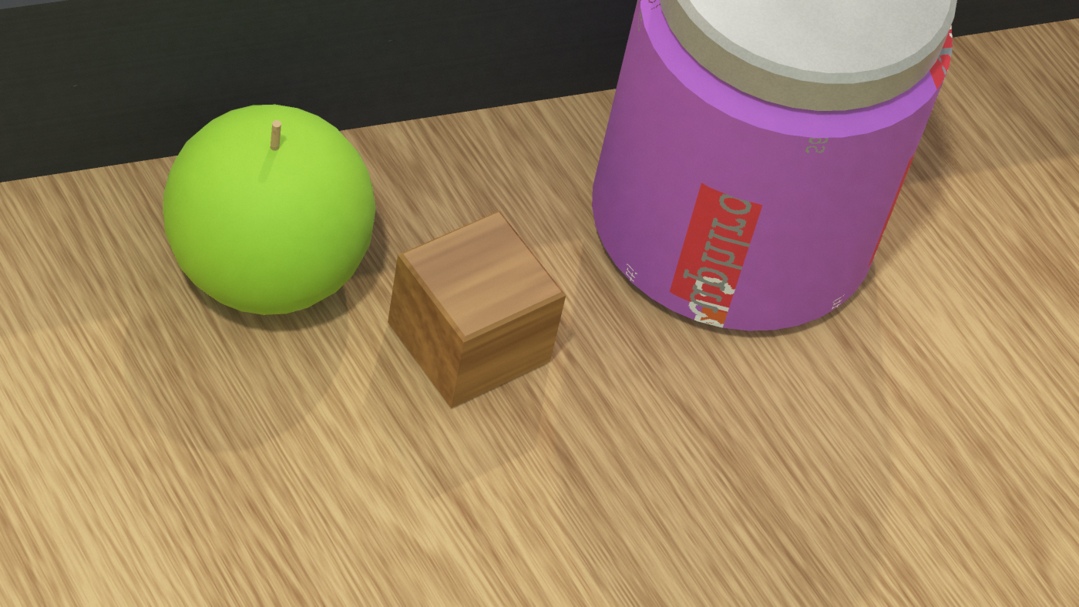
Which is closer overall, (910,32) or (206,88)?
(910,32)

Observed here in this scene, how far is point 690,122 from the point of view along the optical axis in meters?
0.711

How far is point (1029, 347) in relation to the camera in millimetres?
788

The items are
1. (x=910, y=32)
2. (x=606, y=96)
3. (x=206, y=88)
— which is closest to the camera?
(x=910, y=32)

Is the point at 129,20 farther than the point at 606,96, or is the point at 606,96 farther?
the point at 606,96

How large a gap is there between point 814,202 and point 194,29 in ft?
0.602

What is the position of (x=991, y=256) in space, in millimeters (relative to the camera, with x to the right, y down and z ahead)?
(140, -15, 807)

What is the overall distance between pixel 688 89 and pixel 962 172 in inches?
6.13

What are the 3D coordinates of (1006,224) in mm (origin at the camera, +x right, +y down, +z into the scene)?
(147, -25, 816)

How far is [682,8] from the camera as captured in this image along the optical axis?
0.696 meters

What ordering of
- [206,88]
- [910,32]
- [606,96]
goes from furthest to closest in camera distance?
[606,96] > [206,88] > [910,32]

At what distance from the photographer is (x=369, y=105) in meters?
0.796

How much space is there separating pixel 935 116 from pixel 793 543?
0.175 m

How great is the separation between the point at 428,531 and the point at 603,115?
0.166 meters

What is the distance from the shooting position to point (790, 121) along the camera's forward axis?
69.8 centimetres

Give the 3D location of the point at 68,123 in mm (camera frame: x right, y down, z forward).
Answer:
(-138, -53, 760)

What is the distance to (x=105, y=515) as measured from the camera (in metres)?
0.709

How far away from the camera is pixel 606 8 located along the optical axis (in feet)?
2.604

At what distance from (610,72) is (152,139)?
146 millimetres

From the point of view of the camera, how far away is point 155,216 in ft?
2.535

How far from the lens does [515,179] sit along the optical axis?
0.800m

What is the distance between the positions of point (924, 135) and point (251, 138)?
232 mm
